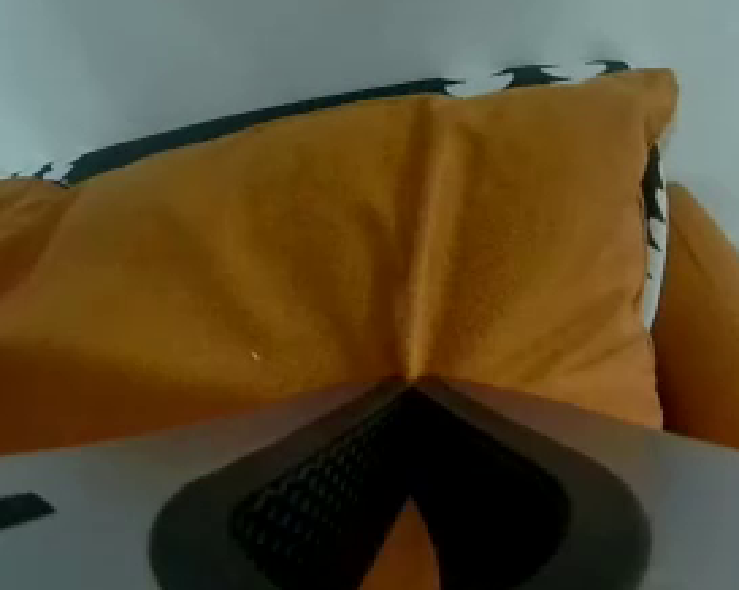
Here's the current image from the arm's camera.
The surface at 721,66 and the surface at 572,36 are 12.5 cm apart.
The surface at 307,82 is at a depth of 25.9 cm.
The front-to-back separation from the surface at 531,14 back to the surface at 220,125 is 8.8 cm.
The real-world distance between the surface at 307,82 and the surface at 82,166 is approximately 23.7 cm.
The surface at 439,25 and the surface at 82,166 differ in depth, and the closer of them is the surface at 439,25.
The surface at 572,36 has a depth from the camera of 20.6 cm.
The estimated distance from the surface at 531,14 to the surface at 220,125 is 24.0 cm.
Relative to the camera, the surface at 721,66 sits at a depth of 19.8 cm.
